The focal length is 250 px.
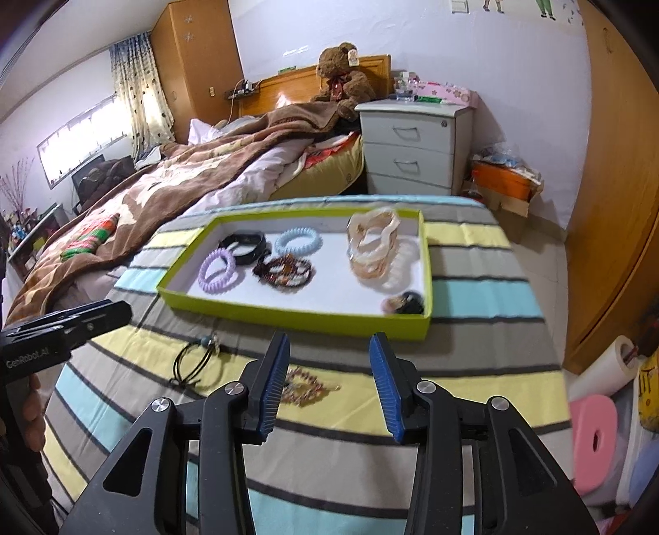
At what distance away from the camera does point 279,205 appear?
38.9 centimetres

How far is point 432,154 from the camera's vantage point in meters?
0.790

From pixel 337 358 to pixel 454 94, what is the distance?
3.849ft

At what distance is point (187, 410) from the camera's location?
0.067 metres

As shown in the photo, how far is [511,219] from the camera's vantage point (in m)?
0.894

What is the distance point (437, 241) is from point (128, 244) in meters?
0.706

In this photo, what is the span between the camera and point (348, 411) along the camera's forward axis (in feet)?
0.513

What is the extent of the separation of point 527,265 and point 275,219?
1.071 m

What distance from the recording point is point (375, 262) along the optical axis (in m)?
0.217

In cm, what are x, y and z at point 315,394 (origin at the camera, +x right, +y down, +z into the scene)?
(-0.9, 8.5, 16.8)

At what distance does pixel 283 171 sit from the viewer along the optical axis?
32.01 inches

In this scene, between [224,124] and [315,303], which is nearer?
[315,303]

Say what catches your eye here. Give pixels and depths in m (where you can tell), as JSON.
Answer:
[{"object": "pink stool", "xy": [593, 436]}, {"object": "paper roll", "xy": [610, 358]}, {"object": "green-rimmed white tray", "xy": [288, 317], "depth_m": 0.197}, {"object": "teal bead", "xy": [206, 341], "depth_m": 0.203}]

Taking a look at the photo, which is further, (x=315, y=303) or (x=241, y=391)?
(x=315, y=303)

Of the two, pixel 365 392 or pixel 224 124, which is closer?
pixel 365 392

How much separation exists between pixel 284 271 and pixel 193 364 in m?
0.131

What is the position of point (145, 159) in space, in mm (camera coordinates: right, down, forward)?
(-1781, -1139, 1802)

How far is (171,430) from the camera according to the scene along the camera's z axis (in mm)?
55
